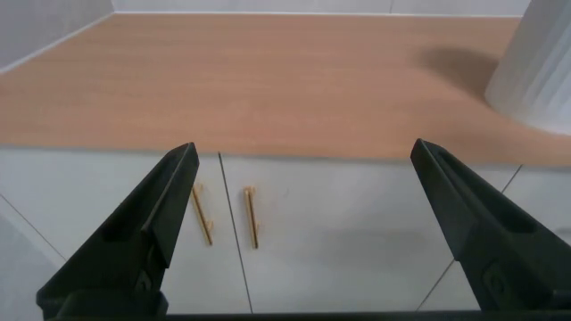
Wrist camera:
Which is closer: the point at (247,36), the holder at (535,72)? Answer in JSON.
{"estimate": "holder at (535,72)"}
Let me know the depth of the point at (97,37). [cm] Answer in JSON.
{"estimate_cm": 66.8}
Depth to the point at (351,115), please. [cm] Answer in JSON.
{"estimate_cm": 40.4}
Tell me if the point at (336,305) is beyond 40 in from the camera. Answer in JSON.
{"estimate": false}
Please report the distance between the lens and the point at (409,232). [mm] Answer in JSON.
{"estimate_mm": 484}
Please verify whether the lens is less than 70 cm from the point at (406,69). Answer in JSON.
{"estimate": true}
